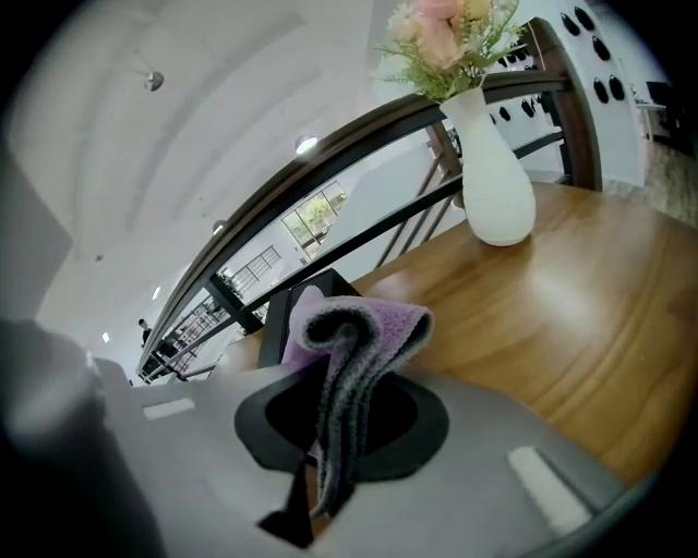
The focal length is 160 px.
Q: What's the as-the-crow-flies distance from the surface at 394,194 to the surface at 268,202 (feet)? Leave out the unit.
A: 5.4
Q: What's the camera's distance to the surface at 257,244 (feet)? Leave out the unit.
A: 20.3
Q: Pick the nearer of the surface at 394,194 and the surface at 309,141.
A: surface at 394,194
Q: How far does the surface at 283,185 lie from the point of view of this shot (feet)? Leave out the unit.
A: 1.2
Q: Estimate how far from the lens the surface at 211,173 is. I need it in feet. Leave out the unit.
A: 10.8
